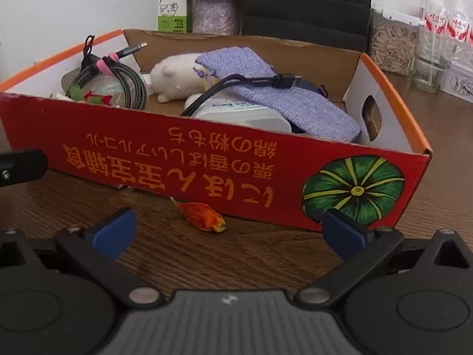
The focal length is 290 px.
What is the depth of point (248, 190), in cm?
16.9
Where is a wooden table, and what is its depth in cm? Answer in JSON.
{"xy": [464, 179], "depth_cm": 22.7}
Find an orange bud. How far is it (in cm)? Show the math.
Pixel: (202, 215)
Edge pixels: (192, 225), (207, 204)
Span in pixels = sqrt((207 - 192)^2 + (225 - 204)^2) = 26 px
Actual span: about 1.6 cm
Depth = focal length * actual span / span in pixels = 290 * 1.6 / 26 = 17.8 cm
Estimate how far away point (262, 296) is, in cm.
5.5
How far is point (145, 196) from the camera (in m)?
0.200
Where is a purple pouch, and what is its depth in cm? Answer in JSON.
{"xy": [307, 110], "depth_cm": 23.0}
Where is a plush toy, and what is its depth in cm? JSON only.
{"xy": [175, 78], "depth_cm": 30.7}
